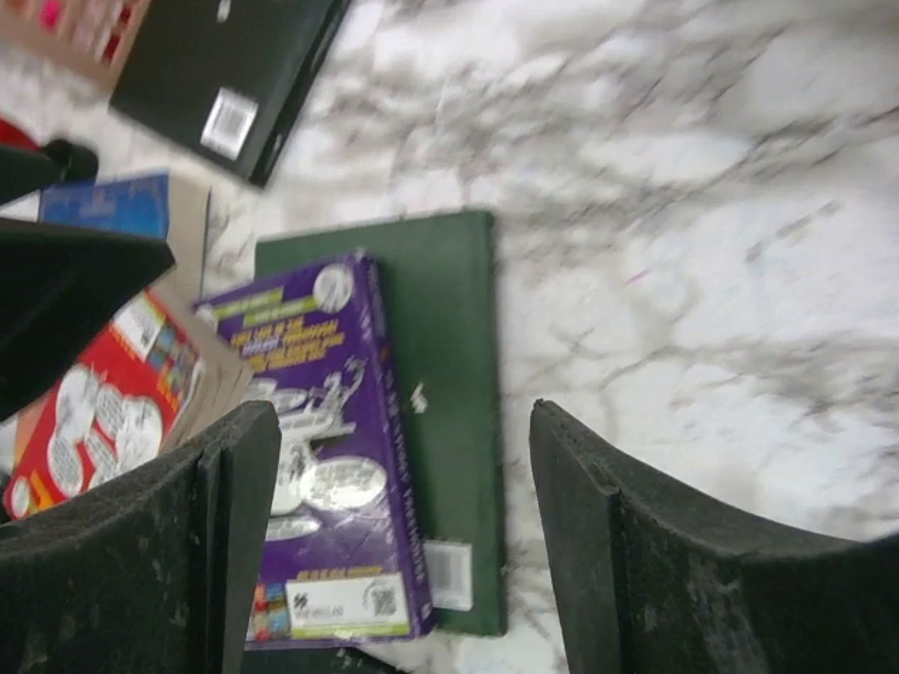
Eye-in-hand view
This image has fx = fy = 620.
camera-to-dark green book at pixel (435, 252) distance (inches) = 12.9
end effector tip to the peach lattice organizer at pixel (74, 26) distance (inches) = 16.5
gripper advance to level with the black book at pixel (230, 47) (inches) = 12.4
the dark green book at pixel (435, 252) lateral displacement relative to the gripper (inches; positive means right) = 0.5
